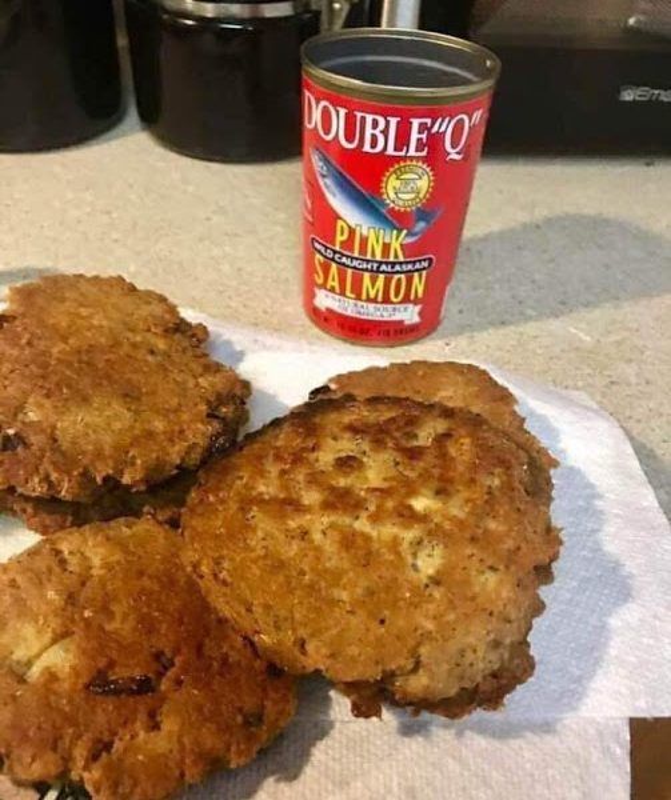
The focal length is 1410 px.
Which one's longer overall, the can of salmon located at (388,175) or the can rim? the can of salmon
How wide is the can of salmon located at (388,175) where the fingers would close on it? about 66 mm
